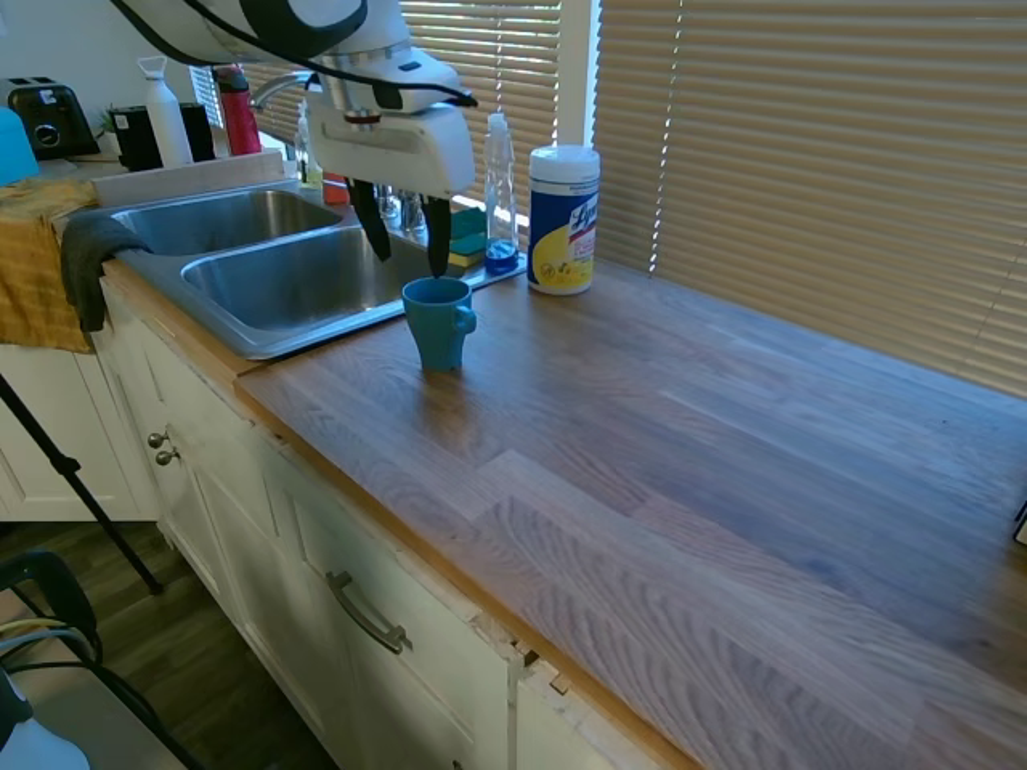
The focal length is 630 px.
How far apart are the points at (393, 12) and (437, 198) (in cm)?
15.5
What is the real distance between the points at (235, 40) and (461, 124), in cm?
18.4
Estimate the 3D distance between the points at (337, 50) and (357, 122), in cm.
6.0
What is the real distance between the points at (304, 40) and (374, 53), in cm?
8.6
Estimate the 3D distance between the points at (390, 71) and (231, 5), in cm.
13.1
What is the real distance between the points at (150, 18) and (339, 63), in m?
0.140
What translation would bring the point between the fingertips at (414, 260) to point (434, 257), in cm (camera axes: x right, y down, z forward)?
2.7, 0.5, -4.3
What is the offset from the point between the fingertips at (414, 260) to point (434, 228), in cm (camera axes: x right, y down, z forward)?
3.0, -1.8, -6.9
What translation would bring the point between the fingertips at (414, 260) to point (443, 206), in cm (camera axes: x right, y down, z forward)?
4.0, -3.8, -7.6
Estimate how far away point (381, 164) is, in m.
0.611
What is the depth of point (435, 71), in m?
0.540
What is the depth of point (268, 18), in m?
0.437
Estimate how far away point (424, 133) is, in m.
0.546
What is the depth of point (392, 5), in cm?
52.7
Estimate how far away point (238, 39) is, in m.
0.461
